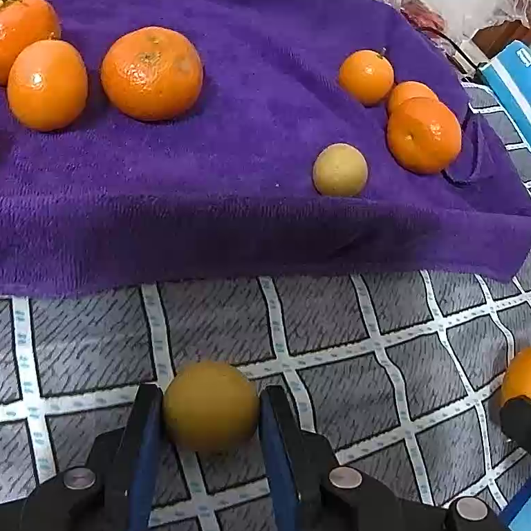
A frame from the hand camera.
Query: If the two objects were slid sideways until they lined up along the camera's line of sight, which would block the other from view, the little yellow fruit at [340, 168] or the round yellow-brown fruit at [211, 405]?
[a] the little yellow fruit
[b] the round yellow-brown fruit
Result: [b]
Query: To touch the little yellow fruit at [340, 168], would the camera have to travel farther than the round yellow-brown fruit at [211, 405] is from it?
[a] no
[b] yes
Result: [b]
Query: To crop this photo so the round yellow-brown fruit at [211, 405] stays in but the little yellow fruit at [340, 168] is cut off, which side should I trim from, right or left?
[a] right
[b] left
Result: [a]
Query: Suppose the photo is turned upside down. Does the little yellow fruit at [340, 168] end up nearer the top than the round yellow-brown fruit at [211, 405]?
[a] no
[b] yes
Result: [a]
